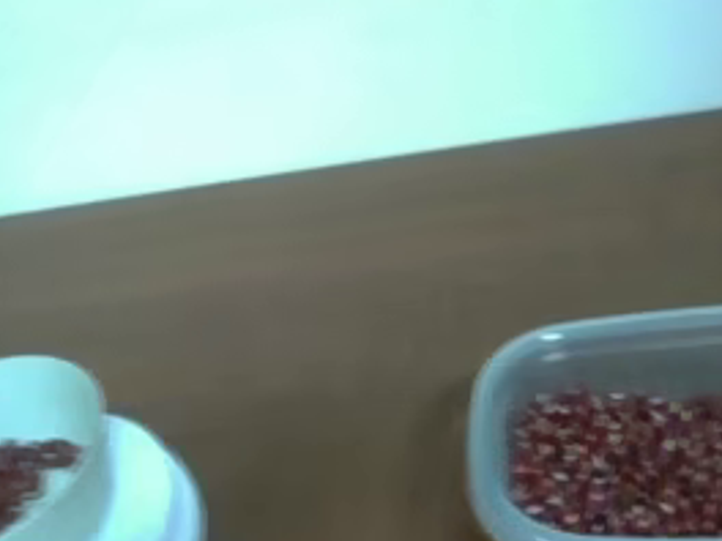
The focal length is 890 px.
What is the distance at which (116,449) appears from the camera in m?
0.396

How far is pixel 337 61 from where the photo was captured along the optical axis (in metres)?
0.639

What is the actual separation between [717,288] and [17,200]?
539 millimetres

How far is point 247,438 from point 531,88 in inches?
13.19

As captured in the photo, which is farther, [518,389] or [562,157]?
[562,157]

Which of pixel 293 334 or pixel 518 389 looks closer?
pixel 518 389

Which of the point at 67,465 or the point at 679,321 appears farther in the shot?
the point at 67,465

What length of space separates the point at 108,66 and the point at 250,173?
131mm

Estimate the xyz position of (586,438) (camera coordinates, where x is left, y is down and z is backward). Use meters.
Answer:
(-0.084, 0.064, -0.336)

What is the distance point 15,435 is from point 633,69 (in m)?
0.463

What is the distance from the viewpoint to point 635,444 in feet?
1.088

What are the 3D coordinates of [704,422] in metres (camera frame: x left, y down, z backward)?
(-0.129, 0.057, -0.338)

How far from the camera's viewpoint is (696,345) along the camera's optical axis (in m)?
0.348

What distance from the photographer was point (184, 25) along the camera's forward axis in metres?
0.634

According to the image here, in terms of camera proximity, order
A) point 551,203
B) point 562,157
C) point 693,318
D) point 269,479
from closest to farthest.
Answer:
point 693,318 < point 269,479 < point 551,203 < point 562,157

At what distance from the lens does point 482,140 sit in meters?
0.663

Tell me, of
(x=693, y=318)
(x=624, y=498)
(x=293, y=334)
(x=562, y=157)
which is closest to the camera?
(x=624, y=498)

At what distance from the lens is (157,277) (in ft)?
1.961

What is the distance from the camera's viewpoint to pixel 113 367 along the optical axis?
52.3 cm

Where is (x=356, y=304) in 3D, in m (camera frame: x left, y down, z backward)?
(0.003, 0.021, -0.525)

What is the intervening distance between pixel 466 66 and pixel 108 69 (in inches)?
10.27

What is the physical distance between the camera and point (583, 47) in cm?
61.8

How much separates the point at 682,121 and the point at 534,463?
0.375 metres
